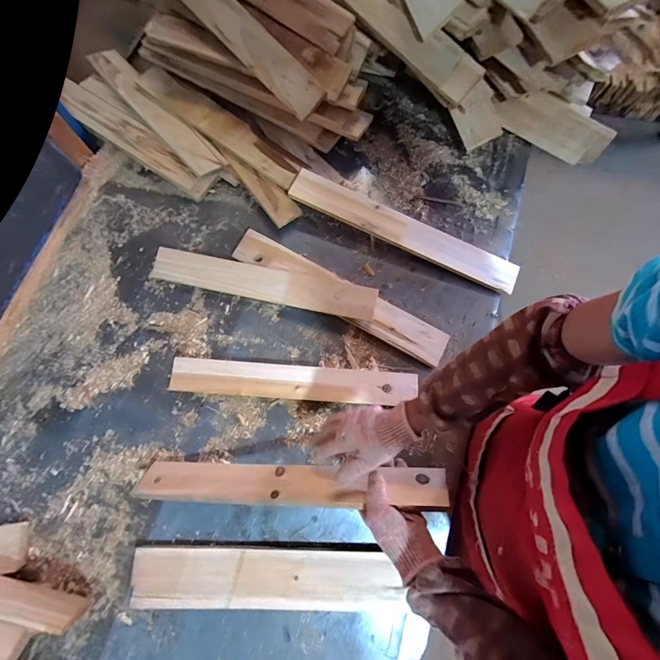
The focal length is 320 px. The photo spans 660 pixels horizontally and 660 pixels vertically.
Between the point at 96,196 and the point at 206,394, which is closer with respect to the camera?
the point at 206,394

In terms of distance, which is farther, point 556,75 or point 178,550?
point 556,75

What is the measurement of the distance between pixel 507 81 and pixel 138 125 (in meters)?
0.83

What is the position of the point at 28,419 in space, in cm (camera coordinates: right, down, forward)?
(-58.1, 17.2, 62.6)

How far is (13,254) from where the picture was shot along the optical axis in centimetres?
53.4

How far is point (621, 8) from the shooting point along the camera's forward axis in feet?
1.71

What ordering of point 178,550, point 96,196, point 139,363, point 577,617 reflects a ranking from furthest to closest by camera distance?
point 96,196 → point 139,363 → point 178,550 → point 577,617

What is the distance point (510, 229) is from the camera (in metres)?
0.73

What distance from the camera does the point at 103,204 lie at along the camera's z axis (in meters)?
0.74

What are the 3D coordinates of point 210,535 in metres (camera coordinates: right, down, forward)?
(-0.215, 0.369, 0.584)

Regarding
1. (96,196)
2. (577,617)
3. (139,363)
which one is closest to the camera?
(577,617)

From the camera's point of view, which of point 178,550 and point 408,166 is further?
point 408,166

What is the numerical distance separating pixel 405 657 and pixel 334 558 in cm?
19.7

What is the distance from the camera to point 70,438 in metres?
0.62

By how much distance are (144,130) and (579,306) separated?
3.023 ft

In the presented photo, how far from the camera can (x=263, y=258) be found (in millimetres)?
701

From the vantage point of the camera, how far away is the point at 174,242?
72.9 cm

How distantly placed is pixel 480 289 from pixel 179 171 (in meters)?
0.72

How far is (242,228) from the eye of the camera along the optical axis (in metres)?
0.73

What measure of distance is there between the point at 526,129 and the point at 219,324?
84.5 cm

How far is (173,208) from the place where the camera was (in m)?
0.74

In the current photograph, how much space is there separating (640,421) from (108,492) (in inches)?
30.01

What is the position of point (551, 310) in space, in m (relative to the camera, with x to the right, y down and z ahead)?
(0.234, -0.021, 0.343)
